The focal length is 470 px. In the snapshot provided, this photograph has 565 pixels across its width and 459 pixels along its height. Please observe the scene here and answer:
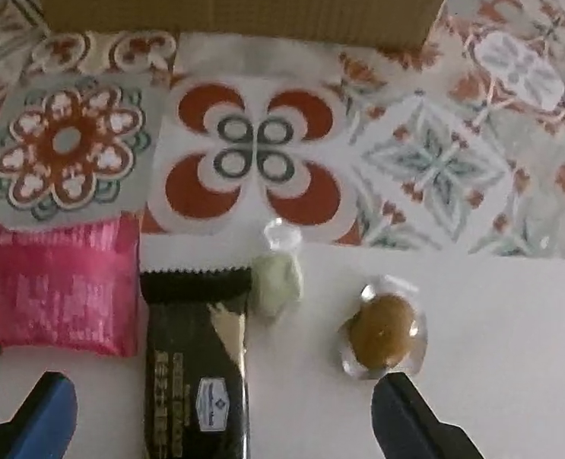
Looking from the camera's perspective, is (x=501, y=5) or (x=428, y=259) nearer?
(x=428, y=259)

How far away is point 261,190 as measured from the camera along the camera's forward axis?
0.666ft

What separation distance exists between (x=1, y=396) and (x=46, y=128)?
132mm

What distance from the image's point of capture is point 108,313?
156 mm

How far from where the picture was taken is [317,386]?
6.42 inches

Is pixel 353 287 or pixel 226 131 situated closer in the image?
pixel 353 287

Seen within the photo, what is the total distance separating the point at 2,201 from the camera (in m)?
0.185

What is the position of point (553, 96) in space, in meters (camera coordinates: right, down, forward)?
(0.188, -0.091, 0.273)

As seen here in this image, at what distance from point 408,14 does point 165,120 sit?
146mm

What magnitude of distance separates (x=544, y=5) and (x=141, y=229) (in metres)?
0.397

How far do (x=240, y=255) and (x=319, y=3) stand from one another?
147mm

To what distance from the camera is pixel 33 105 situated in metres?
0.216

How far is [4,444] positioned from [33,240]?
96 millimetres

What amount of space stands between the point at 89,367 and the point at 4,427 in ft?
0.248

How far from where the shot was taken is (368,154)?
22.1cm

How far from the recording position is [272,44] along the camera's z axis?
256 millimetres

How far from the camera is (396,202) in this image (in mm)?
209

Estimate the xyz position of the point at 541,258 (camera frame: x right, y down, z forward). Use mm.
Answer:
(127, 13, 204)

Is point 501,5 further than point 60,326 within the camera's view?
Yes

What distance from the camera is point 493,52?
28.6 centimetres

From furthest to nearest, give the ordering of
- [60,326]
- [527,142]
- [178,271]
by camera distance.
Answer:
[527,142] > [178,271] > [60,326]

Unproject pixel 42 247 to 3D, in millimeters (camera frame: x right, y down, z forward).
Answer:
(-87, 6, 154)

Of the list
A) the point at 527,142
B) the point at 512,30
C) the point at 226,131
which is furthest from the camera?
the point at 512,30
